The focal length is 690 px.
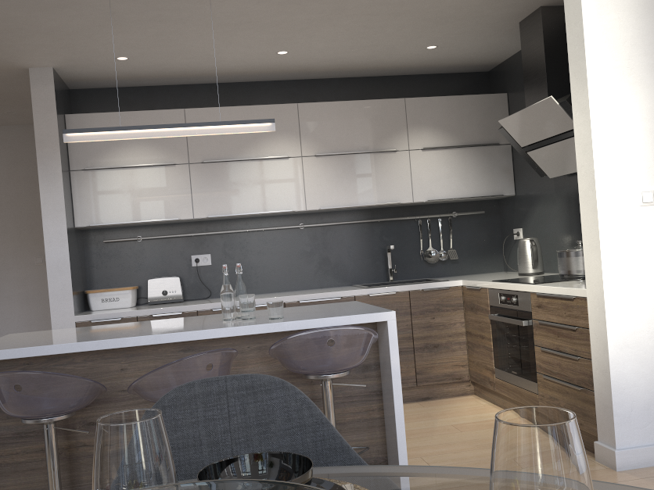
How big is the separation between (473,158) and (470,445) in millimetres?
2370

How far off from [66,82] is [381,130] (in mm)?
2310

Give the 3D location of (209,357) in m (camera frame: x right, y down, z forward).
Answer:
(-0.47, 0.45, 2.73)

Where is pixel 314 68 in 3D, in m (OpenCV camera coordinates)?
(-0.10, -1.31, 5.18)

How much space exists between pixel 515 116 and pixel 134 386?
2958 millimetres

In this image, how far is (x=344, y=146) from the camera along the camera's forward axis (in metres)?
5.19

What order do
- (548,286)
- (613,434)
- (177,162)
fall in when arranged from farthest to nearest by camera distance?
(177,162), (548,286), (613,434)

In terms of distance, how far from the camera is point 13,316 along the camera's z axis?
20.3 ft

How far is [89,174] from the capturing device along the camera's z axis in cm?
487

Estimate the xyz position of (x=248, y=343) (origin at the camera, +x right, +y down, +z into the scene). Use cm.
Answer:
(-36, 45, 317)

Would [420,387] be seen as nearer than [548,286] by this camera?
No

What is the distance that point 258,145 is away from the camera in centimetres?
508

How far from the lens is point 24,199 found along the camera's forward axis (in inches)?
245

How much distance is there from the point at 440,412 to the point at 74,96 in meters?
3.50

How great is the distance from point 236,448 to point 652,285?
101 inches

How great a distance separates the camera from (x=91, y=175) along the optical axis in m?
4.87

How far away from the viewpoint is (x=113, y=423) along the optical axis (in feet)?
2.15

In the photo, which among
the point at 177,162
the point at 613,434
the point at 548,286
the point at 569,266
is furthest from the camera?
the point at 177,162

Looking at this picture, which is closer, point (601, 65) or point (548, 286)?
point (601, 65)

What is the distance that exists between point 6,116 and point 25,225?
0.98m

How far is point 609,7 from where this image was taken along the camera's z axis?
10.8ft

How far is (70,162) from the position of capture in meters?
4.84

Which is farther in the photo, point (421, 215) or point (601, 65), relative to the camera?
point (421, 215)
